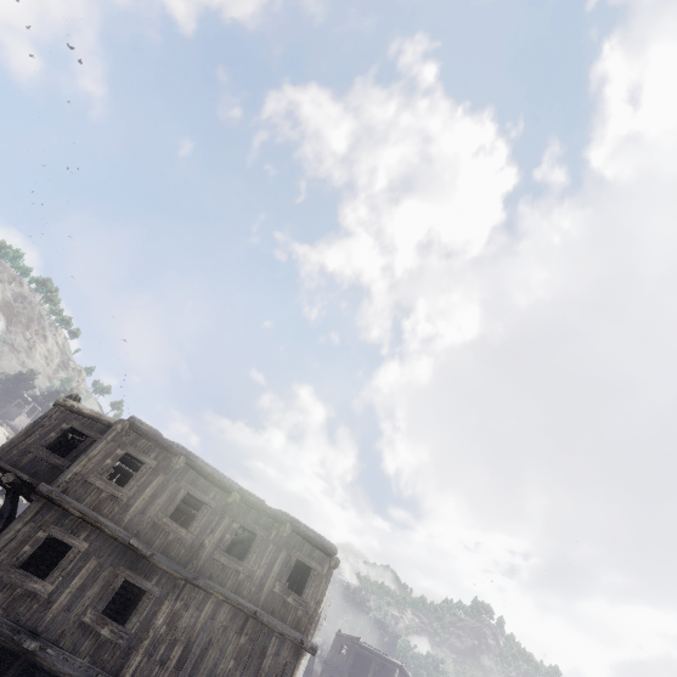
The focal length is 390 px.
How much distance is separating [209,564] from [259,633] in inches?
104

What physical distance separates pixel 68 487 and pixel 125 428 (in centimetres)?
219

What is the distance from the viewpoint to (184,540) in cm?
1226

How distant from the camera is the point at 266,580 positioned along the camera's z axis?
42.1ft

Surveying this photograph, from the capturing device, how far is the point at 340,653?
4204 cm

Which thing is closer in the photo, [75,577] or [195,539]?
[75,577]

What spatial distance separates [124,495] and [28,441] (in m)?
4.34

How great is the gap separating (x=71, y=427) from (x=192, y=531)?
6.06m

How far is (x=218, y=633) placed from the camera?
11.6 m

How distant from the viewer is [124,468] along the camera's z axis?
1832 cm

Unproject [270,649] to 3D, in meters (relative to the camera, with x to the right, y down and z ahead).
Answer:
(-2.10, 9.74, 11.92)

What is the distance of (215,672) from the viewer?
1111 cm

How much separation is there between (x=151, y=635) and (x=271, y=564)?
12.3 feet

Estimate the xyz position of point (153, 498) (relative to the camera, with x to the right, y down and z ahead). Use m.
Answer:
(-5.84, 5.16, 12.51)

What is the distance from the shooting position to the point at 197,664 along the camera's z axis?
434 inches

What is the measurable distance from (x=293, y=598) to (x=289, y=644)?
1252mm

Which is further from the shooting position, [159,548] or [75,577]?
[159,548]

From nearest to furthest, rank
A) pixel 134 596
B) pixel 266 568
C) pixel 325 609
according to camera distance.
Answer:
pixel 266 568 → pixel 134 596 → pixel 325 609

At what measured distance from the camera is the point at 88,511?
11.5 m

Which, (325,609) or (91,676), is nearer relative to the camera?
(91,676)

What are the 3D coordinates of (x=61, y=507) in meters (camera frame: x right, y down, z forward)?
(-7.81, 4.84, 11.26)

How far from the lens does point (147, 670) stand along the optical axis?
34.4 ft

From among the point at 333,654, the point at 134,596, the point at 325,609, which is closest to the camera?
the point at 134,596
